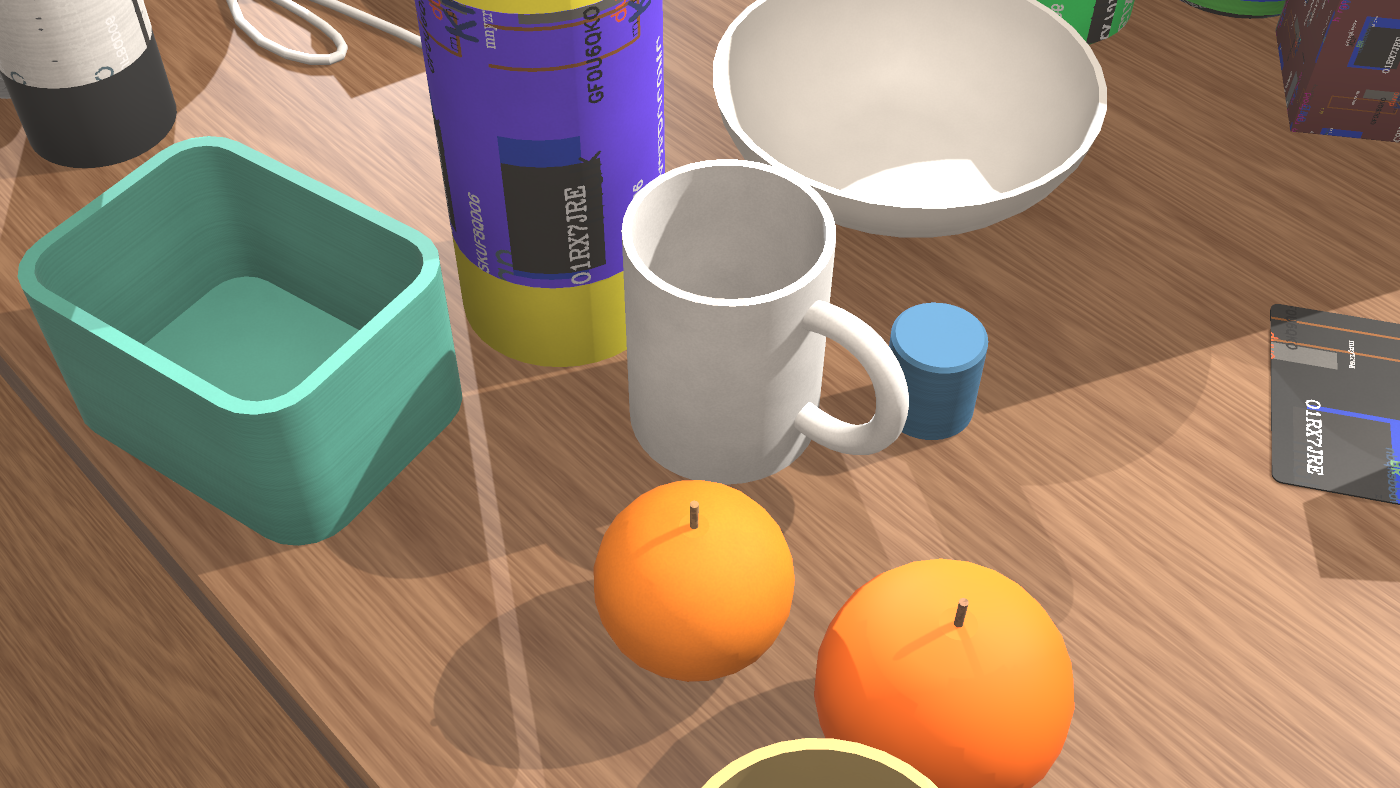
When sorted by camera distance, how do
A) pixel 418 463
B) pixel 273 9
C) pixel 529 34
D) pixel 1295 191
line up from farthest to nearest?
pixel 273 9 → pixel 1295 191 → pixel 418 463 → pixel 529 34

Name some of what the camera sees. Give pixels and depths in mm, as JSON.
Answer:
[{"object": "bin", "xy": [252, 327], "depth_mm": 555}, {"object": "cylinder", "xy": [939, 367], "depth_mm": 498}]

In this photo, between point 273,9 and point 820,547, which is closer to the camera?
point 820,547

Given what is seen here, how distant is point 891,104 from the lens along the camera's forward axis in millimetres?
639

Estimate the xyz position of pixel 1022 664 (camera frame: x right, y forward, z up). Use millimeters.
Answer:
(84, 398, -70)

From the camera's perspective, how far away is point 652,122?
1.614ft

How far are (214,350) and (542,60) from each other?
18.2 cm

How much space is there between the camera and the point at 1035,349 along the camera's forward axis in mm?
554

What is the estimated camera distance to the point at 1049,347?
55.5cm

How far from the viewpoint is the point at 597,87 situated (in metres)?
0.460

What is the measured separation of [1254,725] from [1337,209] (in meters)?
0.244

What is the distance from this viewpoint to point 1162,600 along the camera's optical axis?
0.484m

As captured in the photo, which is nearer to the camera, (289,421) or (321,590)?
(289,421)

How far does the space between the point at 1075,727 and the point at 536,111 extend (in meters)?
0.245

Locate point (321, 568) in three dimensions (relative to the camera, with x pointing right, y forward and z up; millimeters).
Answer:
(-121, 490, -56)

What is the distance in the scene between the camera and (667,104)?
0.645 m

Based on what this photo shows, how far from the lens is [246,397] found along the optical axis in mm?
533

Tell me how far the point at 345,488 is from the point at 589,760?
12.0cm
